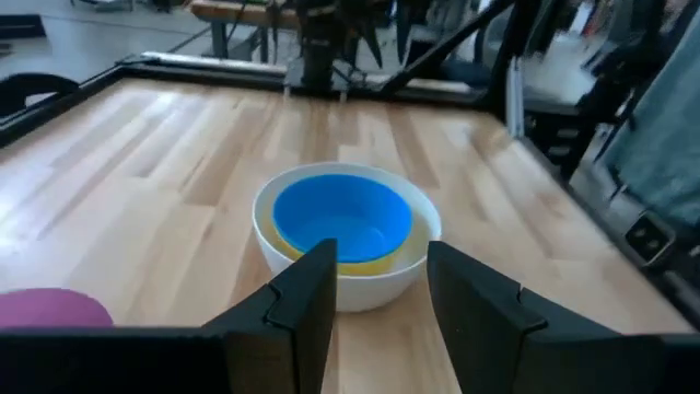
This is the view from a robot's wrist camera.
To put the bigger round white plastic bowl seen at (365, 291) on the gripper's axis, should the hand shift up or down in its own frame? Down
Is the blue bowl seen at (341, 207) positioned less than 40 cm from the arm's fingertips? Yep
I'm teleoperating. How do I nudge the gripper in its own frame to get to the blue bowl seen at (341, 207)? 2.3 cm to the left / 7.9 cm down / 25.4 cm forward
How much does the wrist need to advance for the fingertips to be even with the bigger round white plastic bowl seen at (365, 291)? About 13.0 cm
